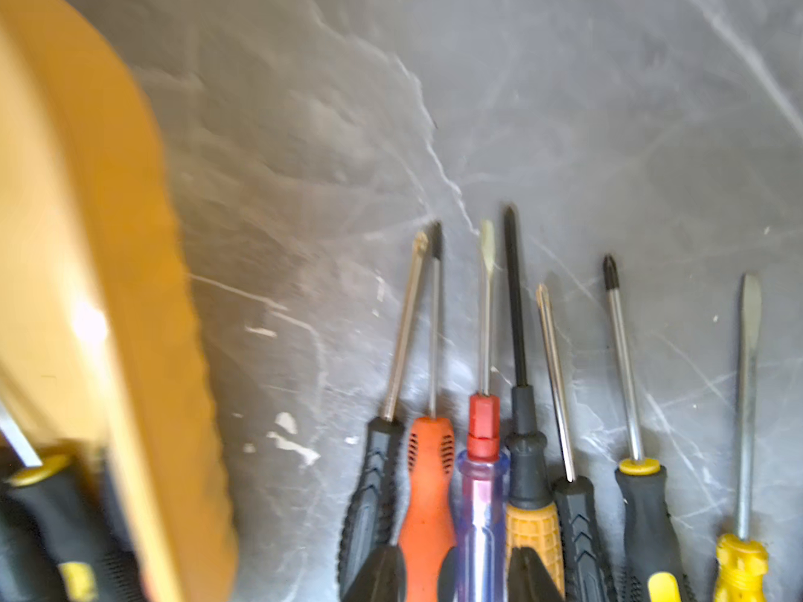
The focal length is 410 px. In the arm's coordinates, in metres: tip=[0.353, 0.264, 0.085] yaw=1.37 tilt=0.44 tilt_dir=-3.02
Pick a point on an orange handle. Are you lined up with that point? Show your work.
Orange handle: pixel (427, 539)
Spot straight below the gripper: (465, 470)
Gap right in the picture ~ -0.013 m
Gap up in the picture ~ -0.024 m
Picture right, in the arm's axes = (cos(yaw), sin(yaw)) = (cos(1.37), sin(1.37)) = (0.199, 0.980)
Picture up, in the arm's axes = (-sin(yaw), cos(yaw)) = (-0.980, 0.199)
Move = gap right * picture right + gap up * picture up = -0.013 * (0.199, 0.980) + (-0.024) * (-0.980, 0.199) = (0.021, -0.018) m
New position = tip + move = (0.353, 0.264) + (0.021, -0.018) = (0.374, 0.246) m
Length of the move = sqrt(0.021**2 + (-0.018)**2) = 0.028 m
Lined up (within 0.02 m)? 0.028 >= 0.02, so no
